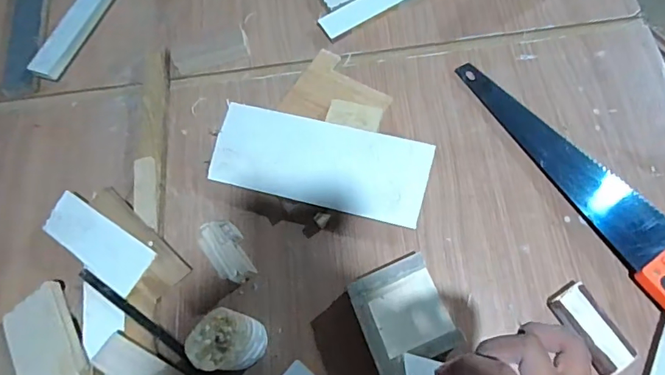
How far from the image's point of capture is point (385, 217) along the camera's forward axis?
655mm

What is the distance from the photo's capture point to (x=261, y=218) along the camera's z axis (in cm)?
69.7

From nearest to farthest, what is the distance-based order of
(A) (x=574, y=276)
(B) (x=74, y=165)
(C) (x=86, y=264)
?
(A) (x=574, y=276) → (C) (x=86, y=264) → (B) (x=74, y=165)

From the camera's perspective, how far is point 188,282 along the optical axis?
679mm

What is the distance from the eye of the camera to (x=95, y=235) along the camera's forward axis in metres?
0.687

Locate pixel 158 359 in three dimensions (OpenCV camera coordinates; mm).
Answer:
(-215, 214, 637)

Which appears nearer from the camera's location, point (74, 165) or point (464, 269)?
point (464, 269)

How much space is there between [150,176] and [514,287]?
54.3 centimetres

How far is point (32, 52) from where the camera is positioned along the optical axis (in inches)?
32.77

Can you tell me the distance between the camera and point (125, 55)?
822 millimetres

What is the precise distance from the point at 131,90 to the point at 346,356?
0.539 meters

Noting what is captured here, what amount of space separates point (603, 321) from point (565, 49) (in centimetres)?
43.2

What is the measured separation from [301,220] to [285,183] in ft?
0.188

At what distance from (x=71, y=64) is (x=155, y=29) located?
14.5 centimetres

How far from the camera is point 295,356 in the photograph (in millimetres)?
627

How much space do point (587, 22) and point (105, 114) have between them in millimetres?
807

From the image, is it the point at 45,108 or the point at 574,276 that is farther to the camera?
the point at 45,108

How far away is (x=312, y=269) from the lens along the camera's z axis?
2.186 ft

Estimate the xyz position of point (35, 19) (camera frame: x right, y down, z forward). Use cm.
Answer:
(-51.6, -29.5, 87.7)

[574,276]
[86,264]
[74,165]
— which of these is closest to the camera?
[574,276]

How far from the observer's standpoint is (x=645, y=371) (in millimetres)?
551

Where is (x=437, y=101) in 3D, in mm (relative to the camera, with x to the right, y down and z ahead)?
(168, -136, 733)

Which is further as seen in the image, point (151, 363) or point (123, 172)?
point (123, 172)
